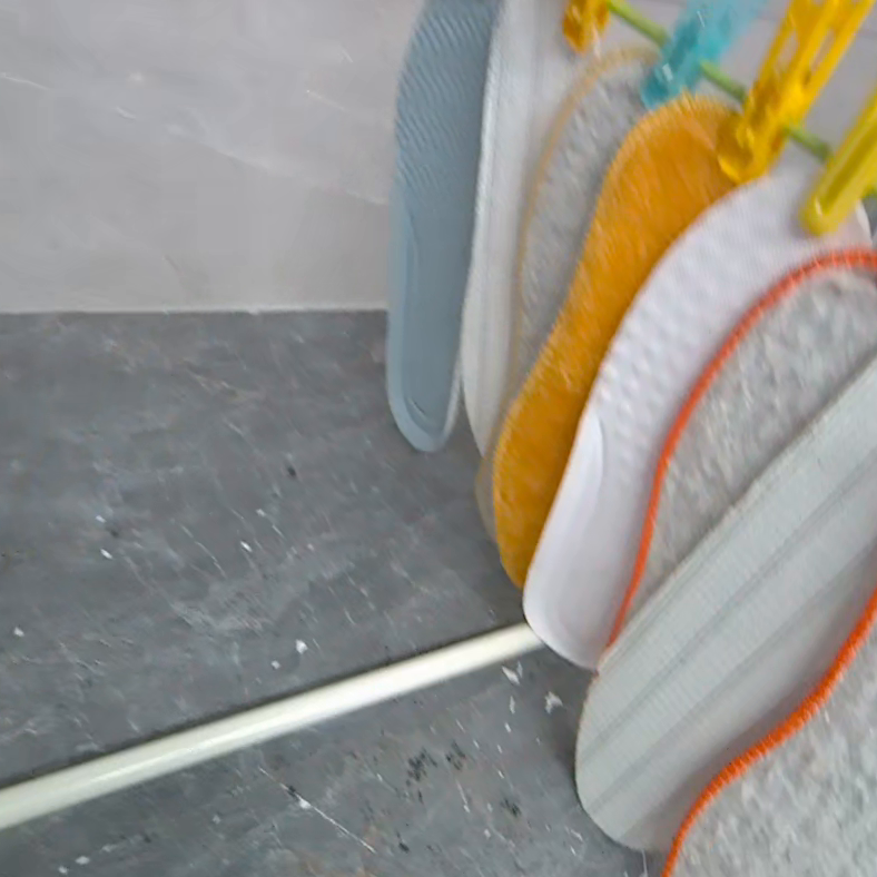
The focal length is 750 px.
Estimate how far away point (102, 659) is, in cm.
35.4
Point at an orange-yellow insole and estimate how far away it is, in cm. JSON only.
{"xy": [667, 178], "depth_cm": 26.5}
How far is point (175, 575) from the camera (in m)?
0.395
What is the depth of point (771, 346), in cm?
25.0
